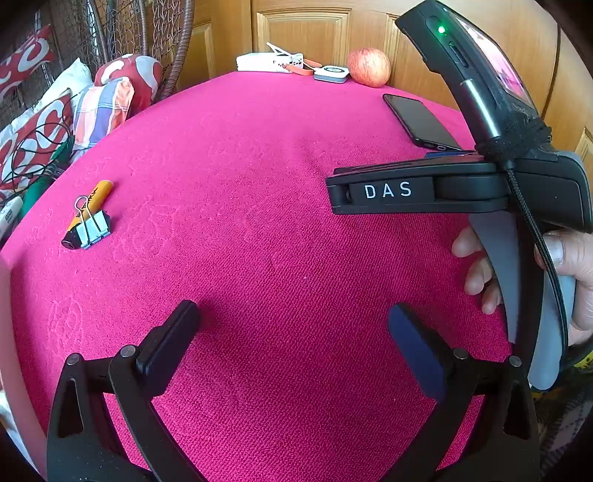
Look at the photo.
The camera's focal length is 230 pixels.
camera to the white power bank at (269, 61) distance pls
0.387 m

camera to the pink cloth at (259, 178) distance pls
0.179 m

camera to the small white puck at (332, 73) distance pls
0.345 m

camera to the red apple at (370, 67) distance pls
0.301 m

